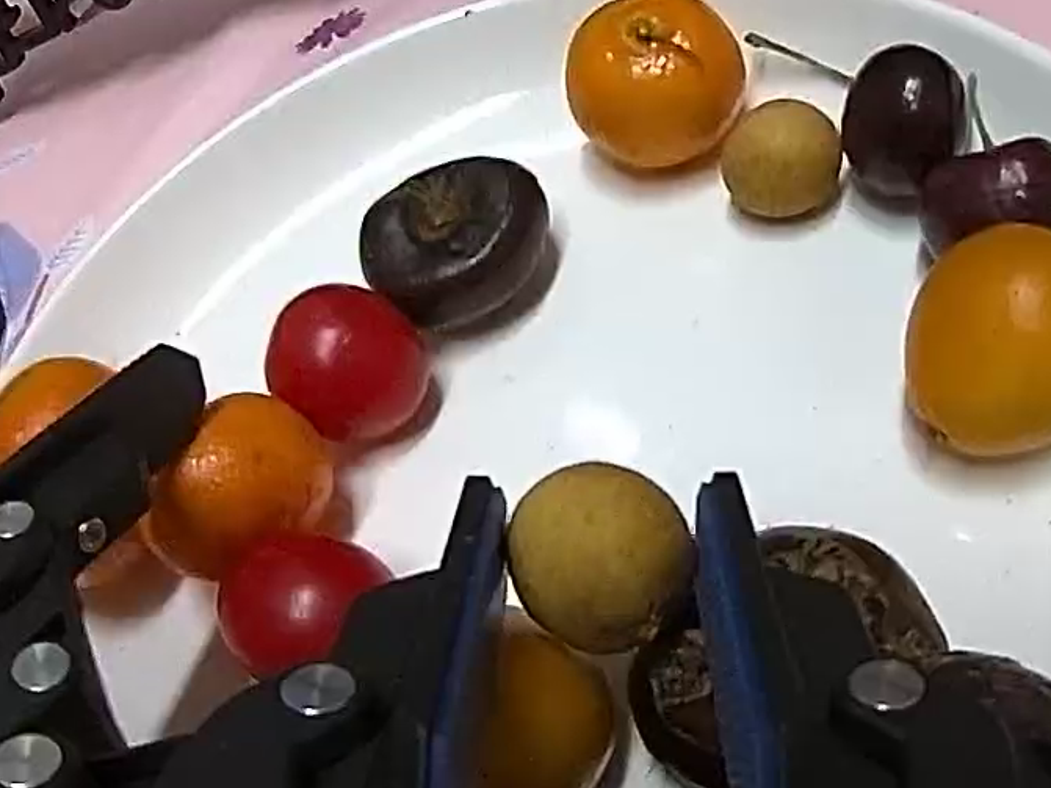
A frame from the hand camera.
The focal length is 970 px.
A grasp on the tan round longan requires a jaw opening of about twenty-three millimetres.
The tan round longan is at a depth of one hundred eleven millimetres.
